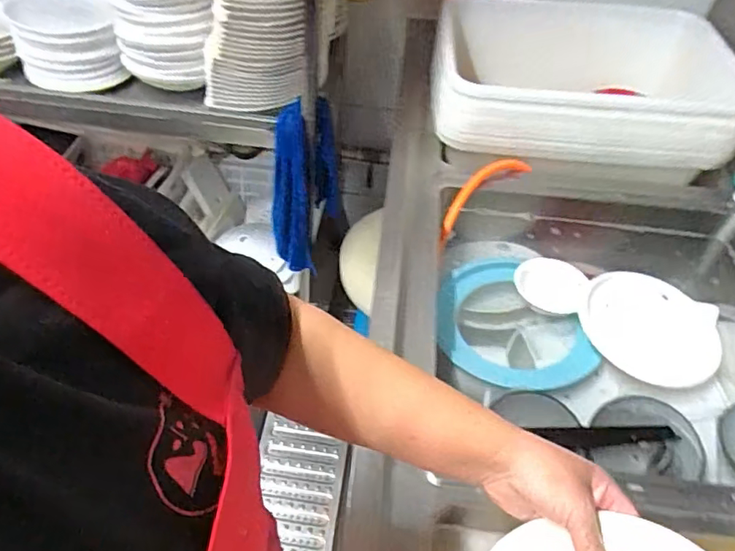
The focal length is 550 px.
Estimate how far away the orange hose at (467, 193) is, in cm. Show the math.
Opposite edges: (440, 241), (528, 164)
Actual size: about 19.8 cm
Size in the image = sqrt((528 - 440)^2 + (241 - 164)^2) = 117 px
Distance = focal length * actual size / size in the image = 550 * 19.8 / 117 = 93.1 cm
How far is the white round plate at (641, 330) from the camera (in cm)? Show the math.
Opposite edges: (583, 300), (721, 363)
Actual size: about 22.0 cm
Size in the image = sqrt((721 - 583)^2 + (363 - 300)^2) = 152 px
Distance = focal length * actual size / size in the image = 550 * 22.0 / 152 = 79.6 cm
